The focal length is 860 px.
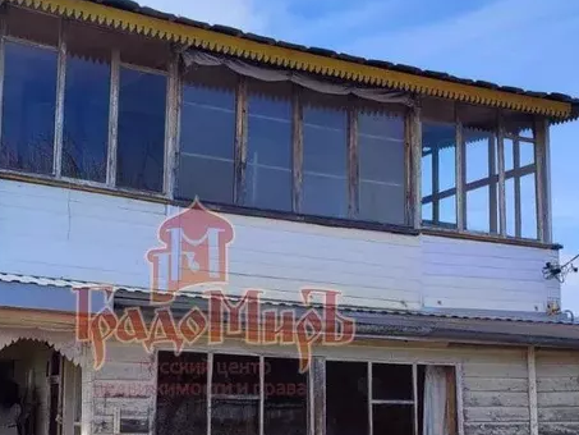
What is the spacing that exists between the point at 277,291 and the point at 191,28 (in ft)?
9.32

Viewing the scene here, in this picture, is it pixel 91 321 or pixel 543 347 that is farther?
pixel 543 347

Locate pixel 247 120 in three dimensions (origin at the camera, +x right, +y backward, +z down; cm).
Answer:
(-47, -957, -105)

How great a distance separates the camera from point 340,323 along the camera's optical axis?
865 cm

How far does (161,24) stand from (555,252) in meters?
5.63

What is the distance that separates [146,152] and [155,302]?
2.07m

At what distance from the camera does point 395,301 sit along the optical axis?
9.80 metres

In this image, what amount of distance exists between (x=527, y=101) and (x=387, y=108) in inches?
70.5

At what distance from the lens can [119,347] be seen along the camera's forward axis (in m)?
7.85

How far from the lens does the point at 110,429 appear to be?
768 centimetres

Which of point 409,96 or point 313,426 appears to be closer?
point 313,426

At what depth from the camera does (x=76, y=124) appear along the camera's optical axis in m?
8.66

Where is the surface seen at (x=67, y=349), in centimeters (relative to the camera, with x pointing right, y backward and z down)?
(-201, -764, 119)

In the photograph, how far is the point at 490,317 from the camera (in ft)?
33.0

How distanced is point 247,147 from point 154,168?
43.8 inches

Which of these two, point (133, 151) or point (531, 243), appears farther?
point (531, 243)

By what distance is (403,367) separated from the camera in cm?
936

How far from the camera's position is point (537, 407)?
391 inches

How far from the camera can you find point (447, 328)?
895 centimetres

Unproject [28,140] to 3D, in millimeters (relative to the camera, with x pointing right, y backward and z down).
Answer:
(-2552, -8403, -754)

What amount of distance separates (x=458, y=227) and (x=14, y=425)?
19.0 feet
